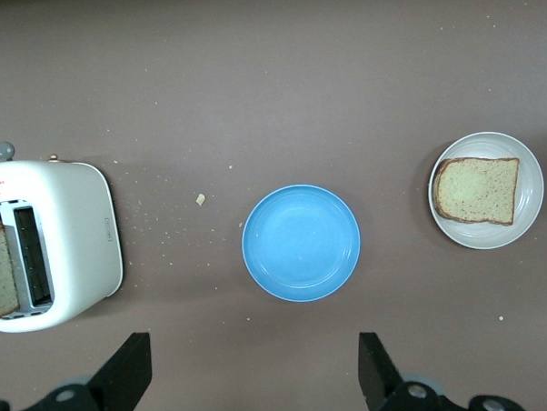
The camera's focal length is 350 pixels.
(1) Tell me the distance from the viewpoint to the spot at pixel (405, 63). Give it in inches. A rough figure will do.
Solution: 24 in
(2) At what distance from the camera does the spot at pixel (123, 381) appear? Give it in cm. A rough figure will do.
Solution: 12 cm
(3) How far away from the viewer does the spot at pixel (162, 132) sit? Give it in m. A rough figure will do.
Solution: 0.60 m
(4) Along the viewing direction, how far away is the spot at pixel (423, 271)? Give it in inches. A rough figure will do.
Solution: 24 in
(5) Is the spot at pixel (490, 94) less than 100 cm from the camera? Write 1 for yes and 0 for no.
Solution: 1
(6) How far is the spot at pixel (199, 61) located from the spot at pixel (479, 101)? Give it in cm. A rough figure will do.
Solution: 49 cm
